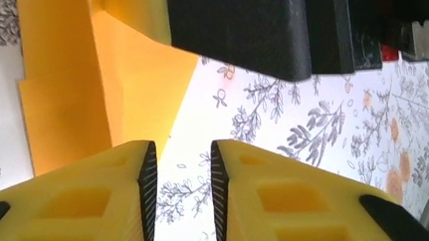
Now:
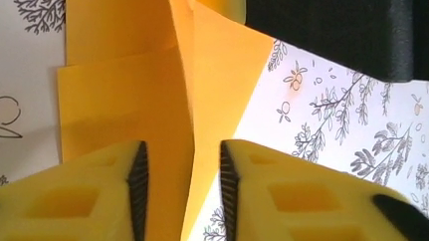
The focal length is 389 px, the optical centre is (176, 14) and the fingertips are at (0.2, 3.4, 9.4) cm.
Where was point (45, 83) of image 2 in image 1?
[6, 87]
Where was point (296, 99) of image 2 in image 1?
[230, 86]
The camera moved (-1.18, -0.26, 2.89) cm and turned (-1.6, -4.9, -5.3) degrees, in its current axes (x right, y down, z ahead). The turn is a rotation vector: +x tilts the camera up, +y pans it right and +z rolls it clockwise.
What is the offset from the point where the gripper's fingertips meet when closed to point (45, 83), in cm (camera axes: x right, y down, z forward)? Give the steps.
Same point in image 1: (6, 87)
Lens distortion: small
Corrected for the turn = (6, 87) rotated by (1.6, 4.9, 5.3) degrees = (40, 60)
Parallax in y = 60 − 83 = -23 px
Pixels from centre = 60 − 14 = 46 px
Depth = (focal length × move down − pixels from centre × move ahead) / parallax = (389 × (-0.26) − 46 × 2.89) / (-23) = (-101.14 − 132.94) / (-23) = -234.08 / (-23) = 10.2 cm
Right of the camera = (x − centre x) × depth / focal length = (45 − 176) × 10.2 / 389 = -3.4 cm
Down from the camera = (y − centre y) × depth / focal length = (83 − 14) × 10.2 / 389 = 1.8 cm
From the fingertips = (right, down, depth) − fingertips = (-3.4, 1.8, 10.2) − (0.2, 3.4, 9.4) = (-3.6, -1.6, 0.8) cm
Is that point where the fingertips would close? maybe
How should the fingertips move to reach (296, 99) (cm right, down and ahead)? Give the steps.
Same point in image 1: (230, 86)
Lens distortion: small
Corrected for the turn = (230, 86) rotated by (1.6, 4.9, 5.3) degrees = (257, 82)
Parallax in x = 257 − 296 = -39 px
Pixels from centre = 257 − 176 = 81 px
Depth = (focal length × move right − pixels from centre × move ahead) / parallax = (389 × (-1.18) − 81 × 2.89) / (-39) = (-459.02 − 234.09) / (-39) = -693.11 / (-39) = 17.8 cm
Right of the camera = (x − centre x) × depth / focal length = (296 − 176) × 17.8 / 389 = 5.5 cm
Down from the camera = (y − centre y) × depth / focal length = (99 − 14) × 17.8 / 389 = 3.9 cm
From the fingertips = (right, down, depth) − fingertips = (5.5, 3.9, 17.8) − (0.2, 3.4, 9.4) = (5.3, 0.5, 8.4) cm
Is that point where the fingertips would close? no
